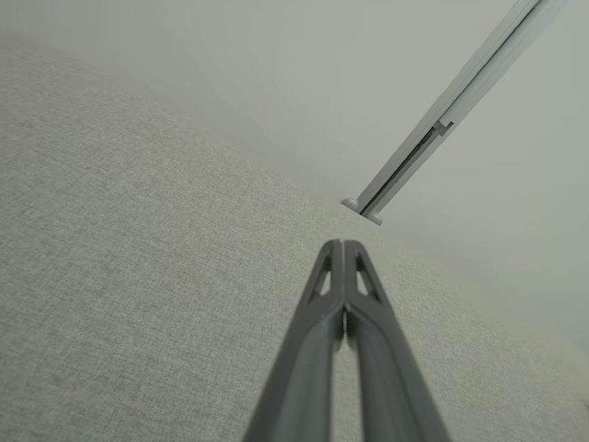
Measured from the camera, the spot at <430, 5> is 56.3cm away.
The spot at <376, 218> is farther from the camera than the spot at <505, 333> by 38.2cm.
Comparing how far the spot at <53, 109> and the spot at <324, 102> are from the camera, the nearer is the spot at <53, 109>.
